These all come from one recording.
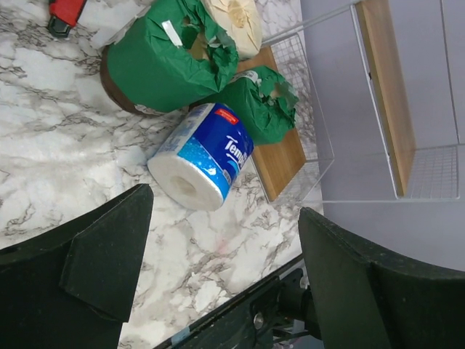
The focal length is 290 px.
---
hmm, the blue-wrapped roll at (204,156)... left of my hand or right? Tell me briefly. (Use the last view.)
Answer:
Left, as far as I can tell.
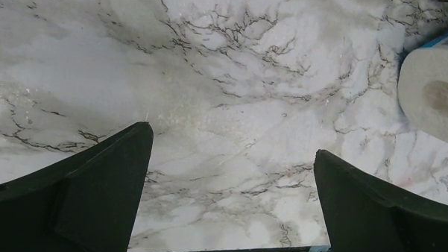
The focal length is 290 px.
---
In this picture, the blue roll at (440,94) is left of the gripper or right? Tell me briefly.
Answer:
Right for the blue roll at (440,94).
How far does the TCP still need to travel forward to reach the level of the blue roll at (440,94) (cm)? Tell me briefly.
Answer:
12.4 cm forward.
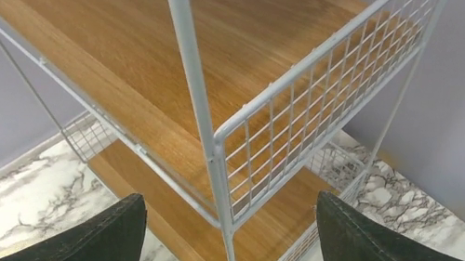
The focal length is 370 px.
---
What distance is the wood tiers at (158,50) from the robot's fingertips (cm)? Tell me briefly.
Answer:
My estimate: 14.2 cm.
